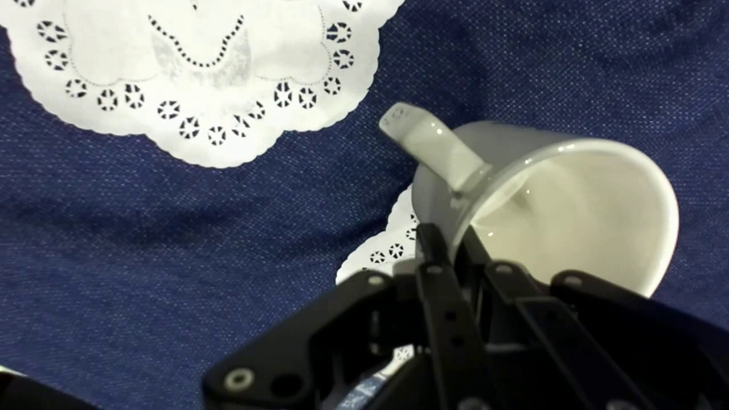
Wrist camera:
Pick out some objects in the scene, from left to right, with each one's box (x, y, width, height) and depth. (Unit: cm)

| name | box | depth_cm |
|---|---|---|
| white lace doily | [0, 0, 404, 167] | 25.9 |
| white lace doily | [336, 187, 82, 189] | 32.2 |

